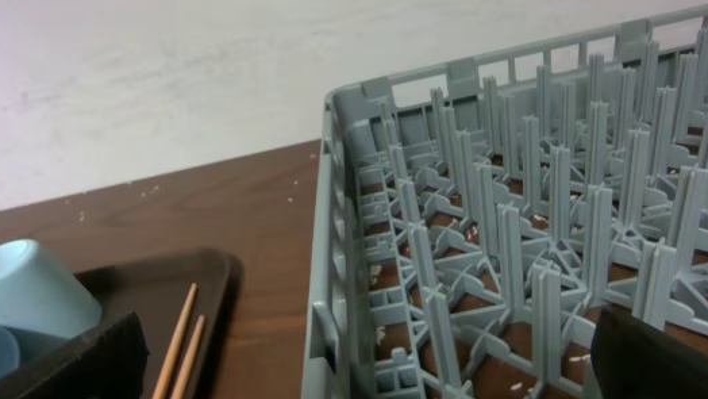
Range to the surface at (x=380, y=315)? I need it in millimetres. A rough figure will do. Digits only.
303
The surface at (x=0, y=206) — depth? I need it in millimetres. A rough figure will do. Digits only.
665
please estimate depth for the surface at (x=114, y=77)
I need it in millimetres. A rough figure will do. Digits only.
569
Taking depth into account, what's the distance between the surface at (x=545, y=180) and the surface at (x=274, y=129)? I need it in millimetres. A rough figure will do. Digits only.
363
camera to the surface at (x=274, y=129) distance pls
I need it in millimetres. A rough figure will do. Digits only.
605
